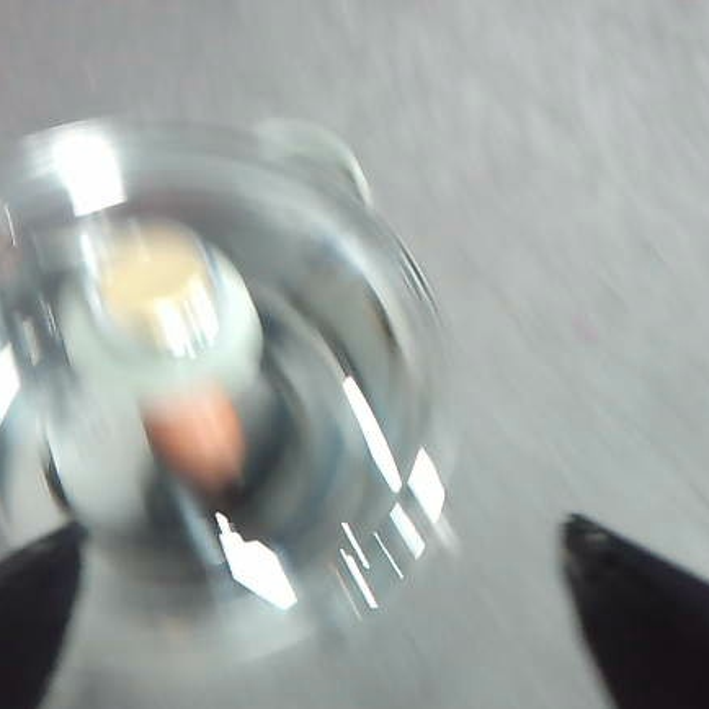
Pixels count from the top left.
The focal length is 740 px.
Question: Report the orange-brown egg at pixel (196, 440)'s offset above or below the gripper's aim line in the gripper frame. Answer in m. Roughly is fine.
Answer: down 0.08 m

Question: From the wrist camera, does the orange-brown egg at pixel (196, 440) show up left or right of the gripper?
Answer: left

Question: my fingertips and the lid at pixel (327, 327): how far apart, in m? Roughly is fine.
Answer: 0.26 m

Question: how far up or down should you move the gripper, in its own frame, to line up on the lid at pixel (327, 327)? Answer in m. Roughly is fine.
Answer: down 0.03 m

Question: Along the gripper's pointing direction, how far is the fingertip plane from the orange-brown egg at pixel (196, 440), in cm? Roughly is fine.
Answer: 22 cm

